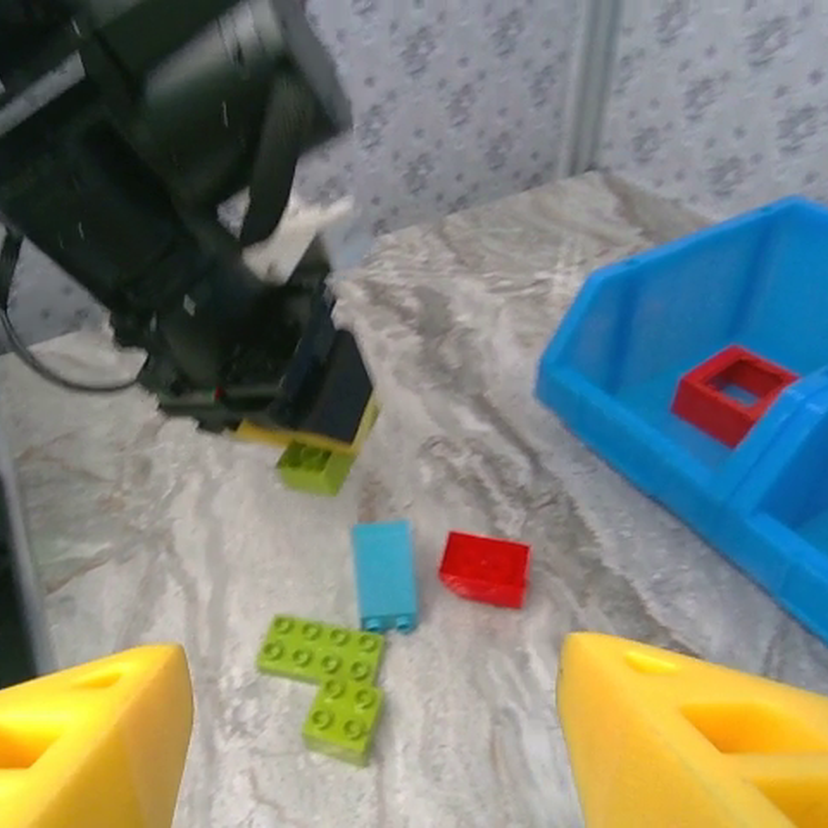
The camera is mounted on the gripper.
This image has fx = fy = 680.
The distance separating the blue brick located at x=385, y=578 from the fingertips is 277 millimetres.
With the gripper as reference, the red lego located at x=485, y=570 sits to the right.
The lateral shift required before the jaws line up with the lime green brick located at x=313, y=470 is 28 millimetres left.
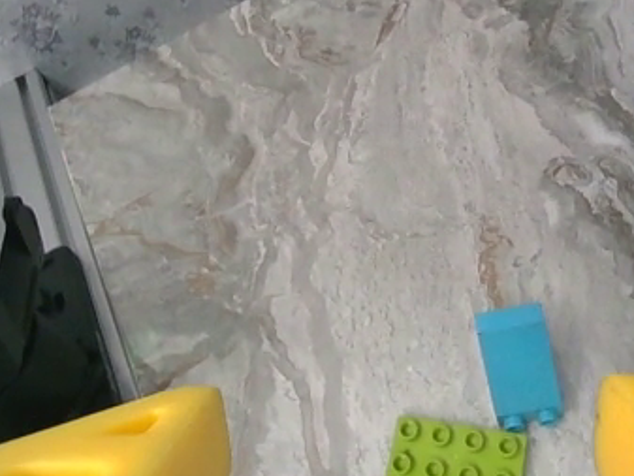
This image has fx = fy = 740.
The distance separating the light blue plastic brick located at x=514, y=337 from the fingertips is 257 millimetres.
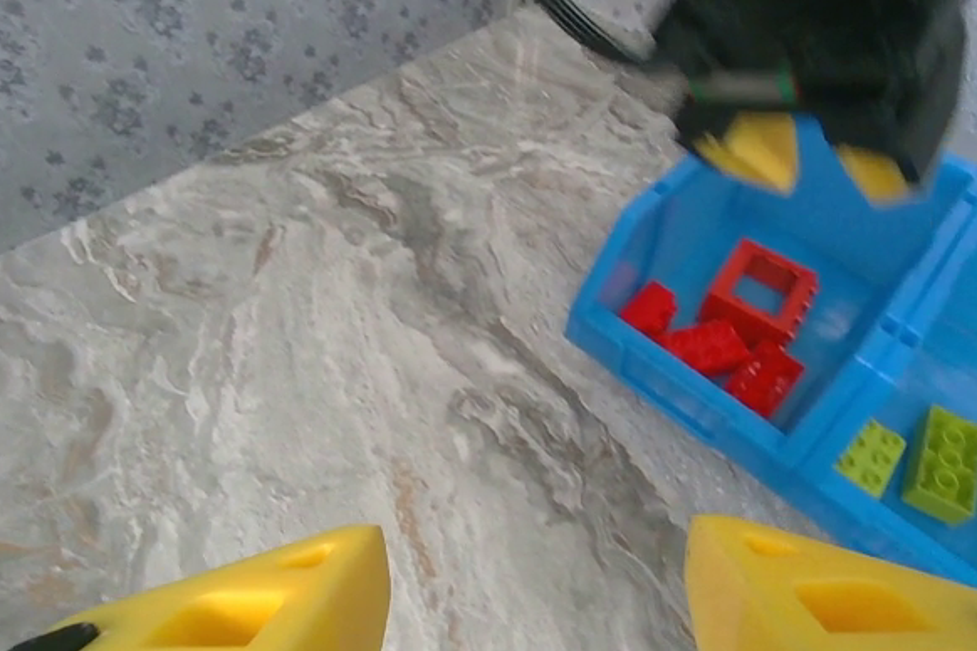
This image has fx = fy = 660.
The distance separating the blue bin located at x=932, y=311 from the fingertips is 320 millimetres.
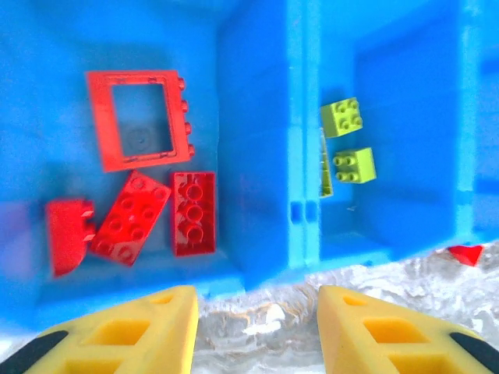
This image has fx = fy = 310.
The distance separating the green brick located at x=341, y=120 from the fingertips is 235 millimetres.
